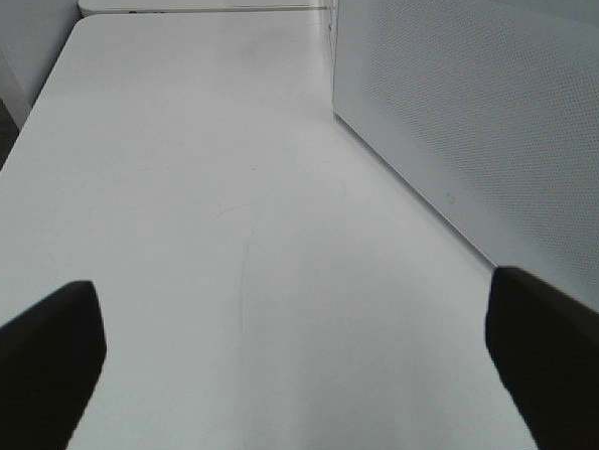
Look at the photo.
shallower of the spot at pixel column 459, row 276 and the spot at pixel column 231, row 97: spot at pixel column 459, row 276
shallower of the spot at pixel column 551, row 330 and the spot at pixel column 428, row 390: spot at pixel column 551, row 330
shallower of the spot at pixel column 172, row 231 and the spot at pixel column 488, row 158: spot at pixel column 488, row 158
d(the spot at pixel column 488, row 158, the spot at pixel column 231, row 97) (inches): 12
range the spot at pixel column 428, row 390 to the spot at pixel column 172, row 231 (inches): 10
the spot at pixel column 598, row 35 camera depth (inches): 10
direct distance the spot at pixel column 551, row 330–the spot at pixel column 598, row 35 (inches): 9
